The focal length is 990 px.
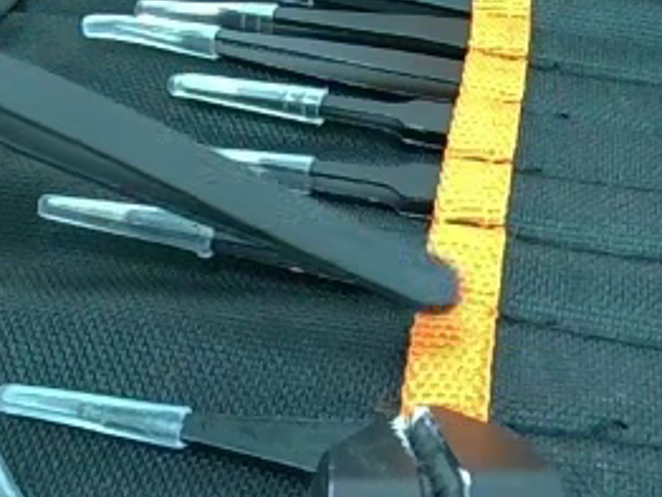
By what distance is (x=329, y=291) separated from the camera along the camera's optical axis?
0.417 feet

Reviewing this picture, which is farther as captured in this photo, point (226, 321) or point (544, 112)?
point (544, 112)

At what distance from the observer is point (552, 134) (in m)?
0.15

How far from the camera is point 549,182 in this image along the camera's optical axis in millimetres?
139

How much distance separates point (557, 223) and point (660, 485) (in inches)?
1.64

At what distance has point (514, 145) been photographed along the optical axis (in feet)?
0.48

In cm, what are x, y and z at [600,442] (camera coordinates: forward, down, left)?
(10.8, 2.2, -3.0)

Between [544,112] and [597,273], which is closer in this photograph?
[597,273]

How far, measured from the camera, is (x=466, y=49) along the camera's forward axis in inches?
6.53

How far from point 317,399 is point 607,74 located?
0.08 meters

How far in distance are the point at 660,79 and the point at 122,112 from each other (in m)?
0.09

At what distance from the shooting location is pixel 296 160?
145mm

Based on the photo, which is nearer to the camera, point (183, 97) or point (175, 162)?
point (175, 162)

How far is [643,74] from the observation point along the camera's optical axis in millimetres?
164

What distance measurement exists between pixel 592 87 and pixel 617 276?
50 millimetres

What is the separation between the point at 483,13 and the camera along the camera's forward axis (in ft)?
0.57

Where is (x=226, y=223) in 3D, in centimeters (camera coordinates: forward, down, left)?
(11.4, -0.3, 1.2)

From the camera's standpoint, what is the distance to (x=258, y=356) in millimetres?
119

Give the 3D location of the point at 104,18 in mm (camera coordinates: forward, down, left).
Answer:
(174, -39, 39)

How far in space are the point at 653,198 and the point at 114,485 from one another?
8.1 centimetres

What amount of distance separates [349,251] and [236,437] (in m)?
0.03
